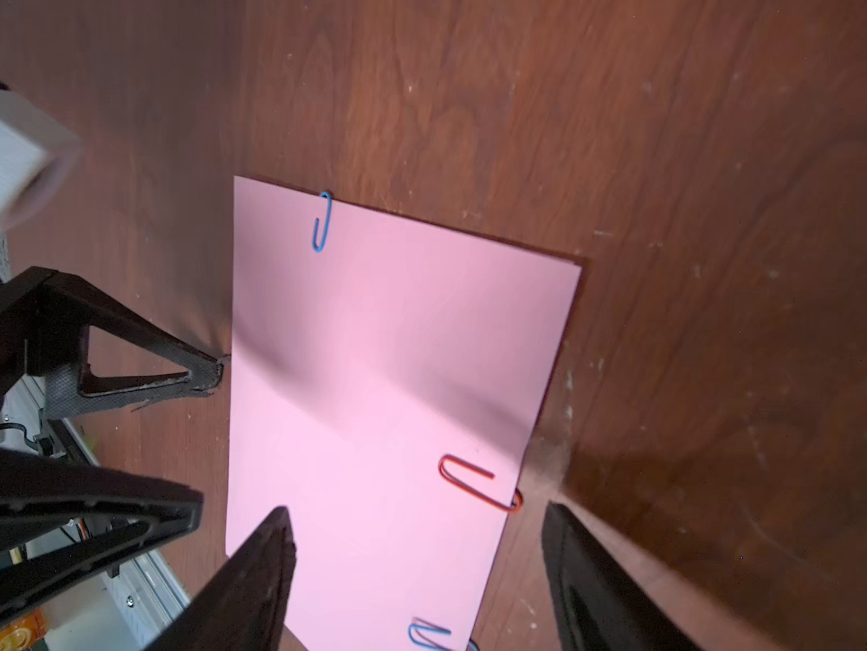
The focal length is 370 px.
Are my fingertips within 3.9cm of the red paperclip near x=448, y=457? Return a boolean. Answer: True
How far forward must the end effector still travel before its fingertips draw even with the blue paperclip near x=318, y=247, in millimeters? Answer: 74
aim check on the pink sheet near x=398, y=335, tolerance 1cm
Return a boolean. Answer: False
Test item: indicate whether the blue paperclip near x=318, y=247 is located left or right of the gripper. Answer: left
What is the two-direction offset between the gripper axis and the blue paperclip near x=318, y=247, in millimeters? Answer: 41 left, then 48 up
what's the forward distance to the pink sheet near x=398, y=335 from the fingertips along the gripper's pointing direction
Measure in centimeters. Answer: 4.8
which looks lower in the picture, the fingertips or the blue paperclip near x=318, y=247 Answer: The fingertips
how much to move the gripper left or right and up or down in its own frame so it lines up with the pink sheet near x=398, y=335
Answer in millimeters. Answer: 9 left, then 27 up
